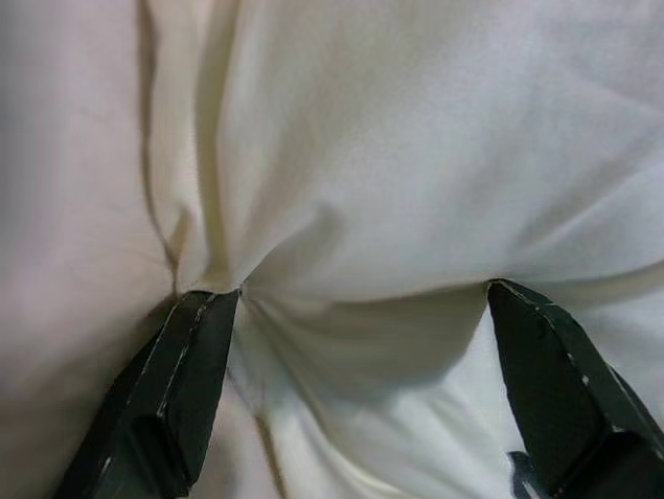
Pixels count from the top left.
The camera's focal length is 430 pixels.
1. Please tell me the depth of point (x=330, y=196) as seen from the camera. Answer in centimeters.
7.7
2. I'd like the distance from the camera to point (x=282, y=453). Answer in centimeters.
12.6
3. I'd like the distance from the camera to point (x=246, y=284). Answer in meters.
0.098
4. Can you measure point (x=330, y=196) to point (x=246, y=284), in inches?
1.3
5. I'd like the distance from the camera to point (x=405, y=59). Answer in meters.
0.066
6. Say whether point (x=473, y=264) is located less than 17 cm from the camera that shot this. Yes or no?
Yes
